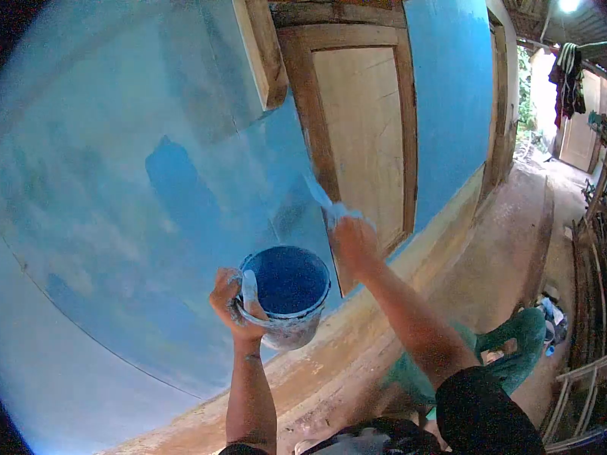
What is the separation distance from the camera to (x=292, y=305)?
43.6 cm

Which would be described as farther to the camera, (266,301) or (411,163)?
(411,163)

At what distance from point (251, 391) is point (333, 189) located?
48.8 centimetres

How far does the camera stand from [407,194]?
0.84 meters

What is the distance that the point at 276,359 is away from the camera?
2.457 ft

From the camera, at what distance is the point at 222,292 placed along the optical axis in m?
0.32

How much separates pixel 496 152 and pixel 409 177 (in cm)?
192.8

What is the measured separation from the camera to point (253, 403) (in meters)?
0.30

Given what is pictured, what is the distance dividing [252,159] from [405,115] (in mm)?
534

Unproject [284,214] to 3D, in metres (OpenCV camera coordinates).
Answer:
(-0.043, -0.029, 0.519)

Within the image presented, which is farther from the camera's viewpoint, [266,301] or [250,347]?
[266,301]

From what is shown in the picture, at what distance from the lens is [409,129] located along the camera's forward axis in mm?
689

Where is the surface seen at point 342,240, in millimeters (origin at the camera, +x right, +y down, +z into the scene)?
(69, 23, 407)

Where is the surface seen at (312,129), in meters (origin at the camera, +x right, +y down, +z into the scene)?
(0.018, -0.219, 0.487)

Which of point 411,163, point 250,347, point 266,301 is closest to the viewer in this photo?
point 250,347

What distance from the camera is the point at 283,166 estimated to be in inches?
18.62

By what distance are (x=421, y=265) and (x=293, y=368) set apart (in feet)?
3.03

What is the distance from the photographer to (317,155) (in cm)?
52.1

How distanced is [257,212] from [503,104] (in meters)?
2.55

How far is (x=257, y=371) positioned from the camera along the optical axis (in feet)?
1.04

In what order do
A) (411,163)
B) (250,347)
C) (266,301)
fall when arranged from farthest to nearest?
(411,163), (266,301), (250,347)

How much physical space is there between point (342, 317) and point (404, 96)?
0.87 metres
